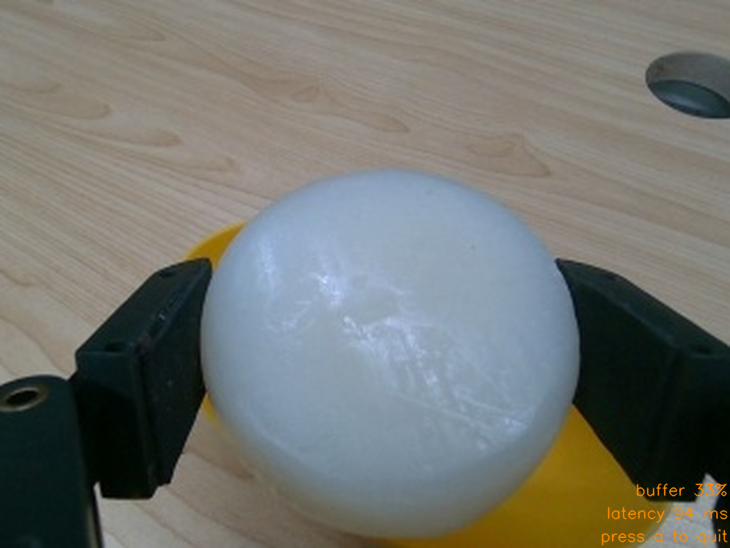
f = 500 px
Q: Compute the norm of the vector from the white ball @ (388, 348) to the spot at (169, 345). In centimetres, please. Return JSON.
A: {"answer_cm": 3.3}
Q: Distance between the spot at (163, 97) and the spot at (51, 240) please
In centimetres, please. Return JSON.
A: {"answer_cm": 9.8}
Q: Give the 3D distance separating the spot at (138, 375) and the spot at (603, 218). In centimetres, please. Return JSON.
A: {"answer_cm": 19.6}
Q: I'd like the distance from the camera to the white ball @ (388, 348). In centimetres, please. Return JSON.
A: {"answer_cm": 7.3}
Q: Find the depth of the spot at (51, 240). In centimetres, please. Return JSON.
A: {"answer_cm": 21.2}
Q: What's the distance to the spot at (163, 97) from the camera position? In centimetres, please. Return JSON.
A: {"answer_cm": 25.9}
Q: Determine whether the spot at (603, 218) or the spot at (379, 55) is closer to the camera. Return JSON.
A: {"answer": "spot at (603, 218)"}
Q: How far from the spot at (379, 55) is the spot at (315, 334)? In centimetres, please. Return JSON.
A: {"answer_cm": 23.5}
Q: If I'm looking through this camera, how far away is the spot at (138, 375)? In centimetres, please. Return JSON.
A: {"answer_cm": 6.5}
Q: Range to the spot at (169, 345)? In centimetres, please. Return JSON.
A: {"answer_cm": 7.3}
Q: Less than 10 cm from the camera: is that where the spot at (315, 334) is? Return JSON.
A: {"answer": true}
